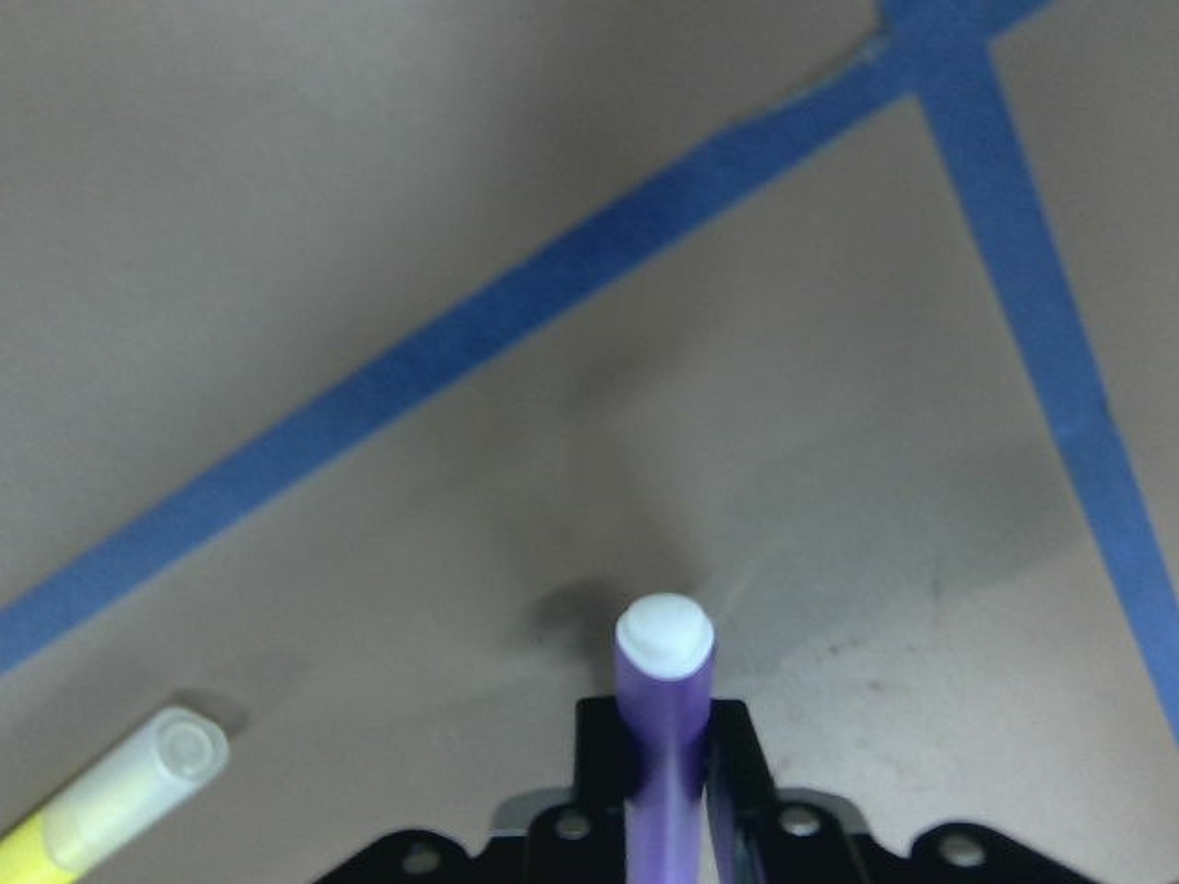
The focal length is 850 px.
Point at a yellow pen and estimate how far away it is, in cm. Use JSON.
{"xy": [113, 800], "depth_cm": 15.3}
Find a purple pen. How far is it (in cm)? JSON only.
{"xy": [664, 737], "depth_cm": 14.0}
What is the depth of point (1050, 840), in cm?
21.0
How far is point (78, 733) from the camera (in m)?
0.159
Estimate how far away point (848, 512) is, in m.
0.148
